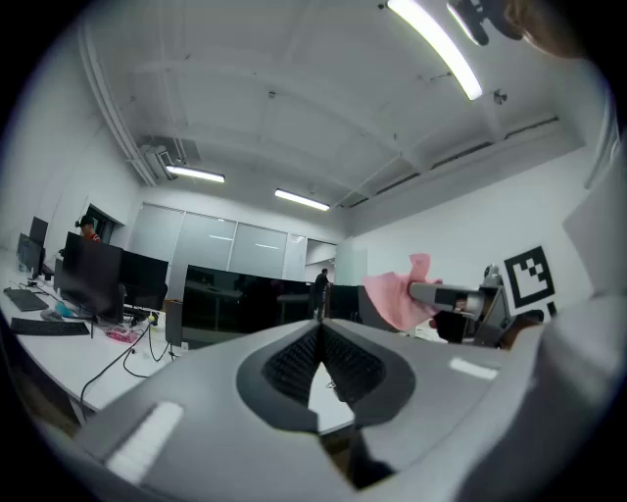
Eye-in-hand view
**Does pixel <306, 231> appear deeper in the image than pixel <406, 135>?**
yes

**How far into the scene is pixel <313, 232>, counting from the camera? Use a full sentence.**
The camera sees pixel <313, 232> at a depth of 374 centimetres.

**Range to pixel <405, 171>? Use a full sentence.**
The estimated depth of pixel <405, 171> from the camera is 261 centimetres.

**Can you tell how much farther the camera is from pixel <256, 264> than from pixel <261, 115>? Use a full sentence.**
From the camera, pixel <256, 264> is more distant than pixel <261, 115> by 118 centimetres.

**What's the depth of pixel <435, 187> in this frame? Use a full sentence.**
Relative to the camera, pixel <435, 187> sits at a depth of 211 centimetres.

